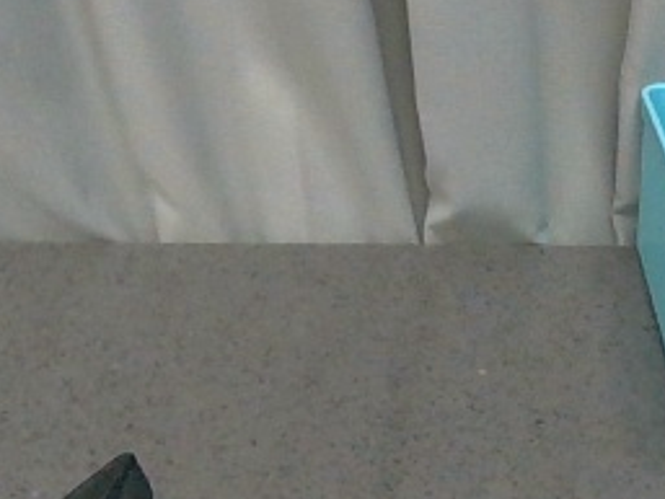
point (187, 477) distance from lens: 478 mm
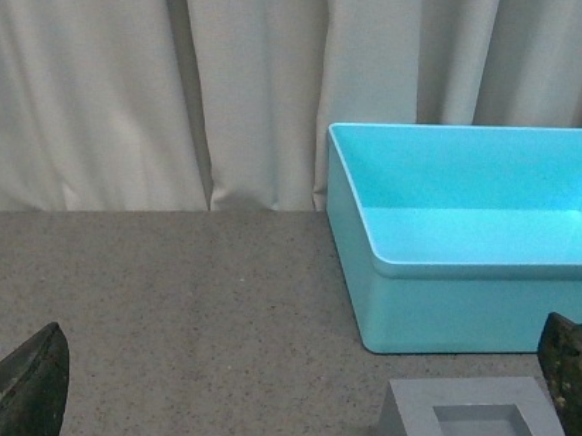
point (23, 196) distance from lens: 596 mm
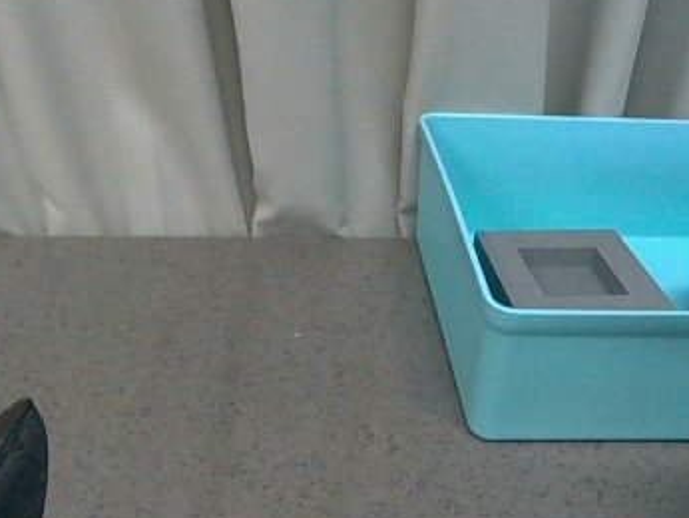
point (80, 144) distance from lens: 586 mm
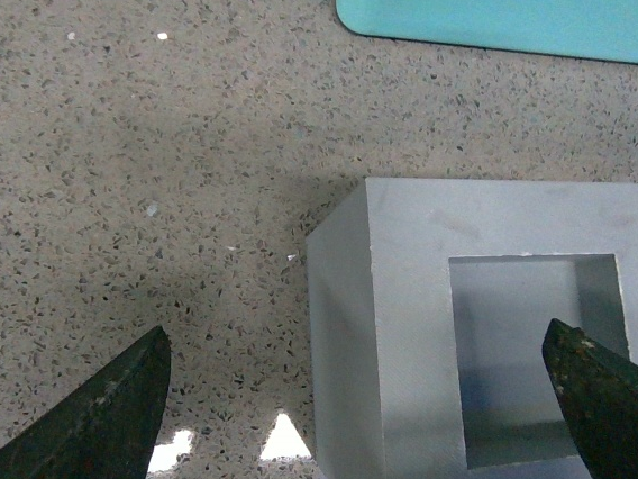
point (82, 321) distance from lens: 160 mm
